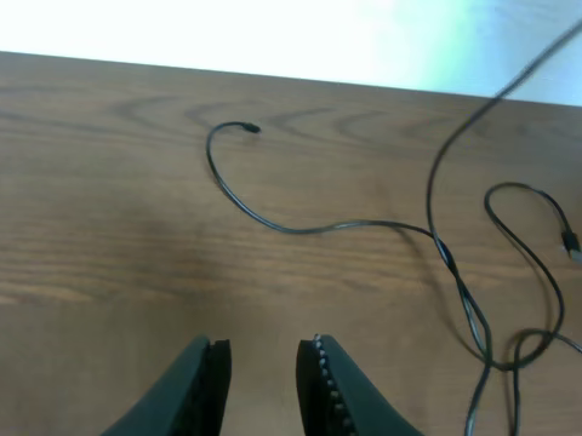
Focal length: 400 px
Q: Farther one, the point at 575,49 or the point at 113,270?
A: point at 575,49
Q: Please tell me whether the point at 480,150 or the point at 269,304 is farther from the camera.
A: point at 480,150
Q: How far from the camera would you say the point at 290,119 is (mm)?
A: 548
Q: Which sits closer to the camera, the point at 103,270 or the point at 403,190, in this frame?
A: point at 103,270
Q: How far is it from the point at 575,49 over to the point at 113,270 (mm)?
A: 769
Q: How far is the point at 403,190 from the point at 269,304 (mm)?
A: 247
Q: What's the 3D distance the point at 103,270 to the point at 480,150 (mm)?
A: 551
